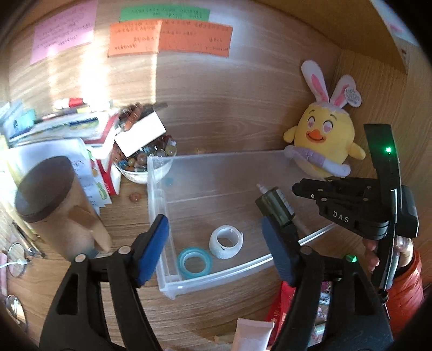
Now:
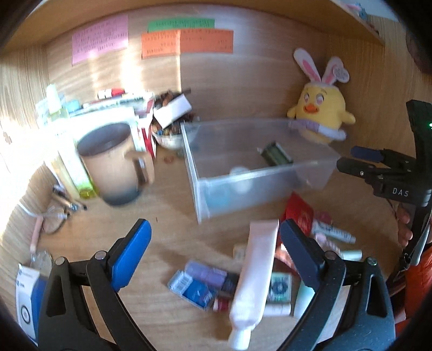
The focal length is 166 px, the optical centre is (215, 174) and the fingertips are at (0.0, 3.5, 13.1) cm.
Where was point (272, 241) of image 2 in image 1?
[263, 344]
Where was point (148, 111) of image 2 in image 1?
[104, 138]
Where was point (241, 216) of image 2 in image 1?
[225, 291]
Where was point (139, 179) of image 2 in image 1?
[93, 240]
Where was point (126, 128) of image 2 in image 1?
[67, 174]
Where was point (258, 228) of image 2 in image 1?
[247, 328]
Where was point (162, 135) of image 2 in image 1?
[125, 168]
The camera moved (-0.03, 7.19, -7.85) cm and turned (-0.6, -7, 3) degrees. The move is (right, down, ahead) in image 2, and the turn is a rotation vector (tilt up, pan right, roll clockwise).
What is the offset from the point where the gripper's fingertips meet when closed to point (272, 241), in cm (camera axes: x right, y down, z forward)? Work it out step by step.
Same point in image 1: (263, 344)
Lens distortion: too large to triangulate
Estimated depth ≈ 15.4 cm
Right of the camera ≈ 5.9 cm
Down from the camera ≈ 6.9 cm
From the fingertips = (right, down, depth) - fingertips = (5.9, 6.9, 15.4) - (0.0, 3.5, 13.1) = (5.9, 3.4, 2.3) cm
Between the fingers? no
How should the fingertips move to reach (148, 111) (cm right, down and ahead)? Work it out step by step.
Same point in image 1: (104, 138)
Lens distortion: too large to triangulate
Estimated depth ≈ 26.8 cm
Right of the camera ≈ -12.1 cm
Down from the camera ≈ -11.4 cm
From the fingertips = (right, down, depth) - fingertips = (-12.1, -11.4, 26.8) - (0.0, 3.5, 13.1) = (-12.1, -14.9, 13.7) cm
Between the fingers? no
